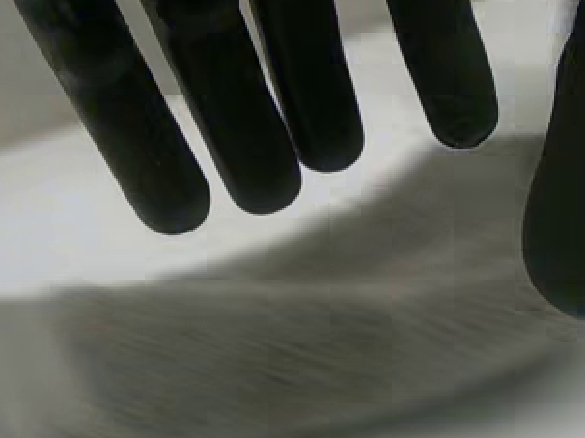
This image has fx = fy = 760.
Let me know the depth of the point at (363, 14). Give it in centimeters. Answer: approximately 88.0 centimeters
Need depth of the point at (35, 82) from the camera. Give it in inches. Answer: approximately 29.8 inches
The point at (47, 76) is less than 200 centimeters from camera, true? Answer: yep
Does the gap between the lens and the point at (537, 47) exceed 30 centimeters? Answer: yep
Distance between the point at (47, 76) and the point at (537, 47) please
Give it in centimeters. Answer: approximately 47.9 centimeters
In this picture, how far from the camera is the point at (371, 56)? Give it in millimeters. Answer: approximately 784 millimeters
